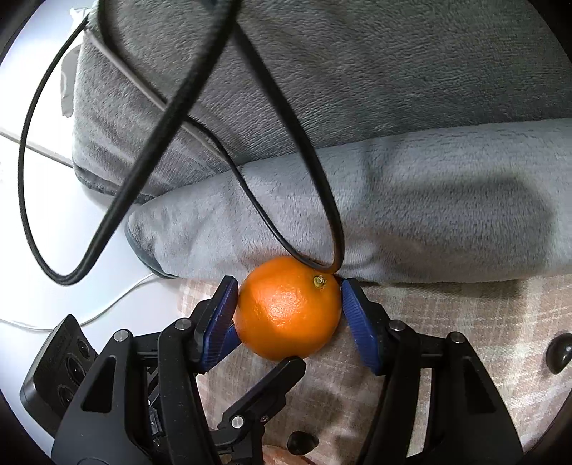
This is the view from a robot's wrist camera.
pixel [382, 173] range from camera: 0.077 m
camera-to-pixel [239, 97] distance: 0.080 m
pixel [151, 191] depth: 0.205 m
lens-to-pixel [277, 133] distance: 0.101 m
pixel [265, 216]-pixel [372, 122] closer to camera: Pixel [372, 122]
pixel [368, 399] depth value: 0.102 m
